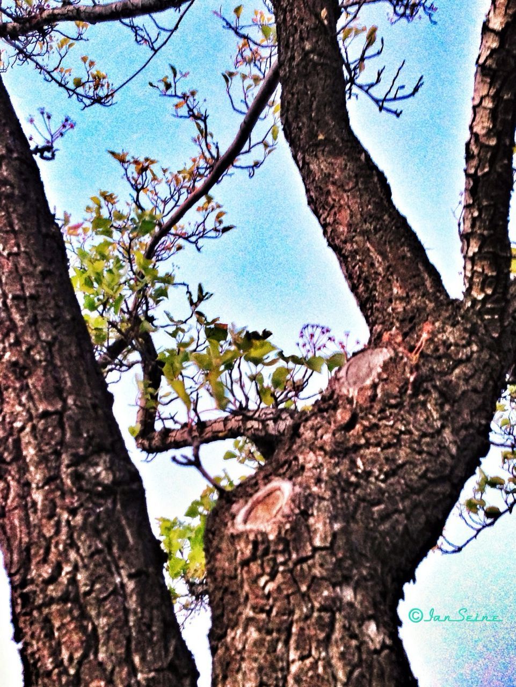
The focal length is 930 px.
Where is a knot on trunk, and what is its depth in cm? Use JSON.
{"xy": [264, 506], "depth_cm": 120.0}
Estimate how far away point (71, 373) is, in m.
1.226
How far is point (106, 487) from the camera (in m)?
1.171
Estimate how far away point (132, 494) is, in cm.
119.0
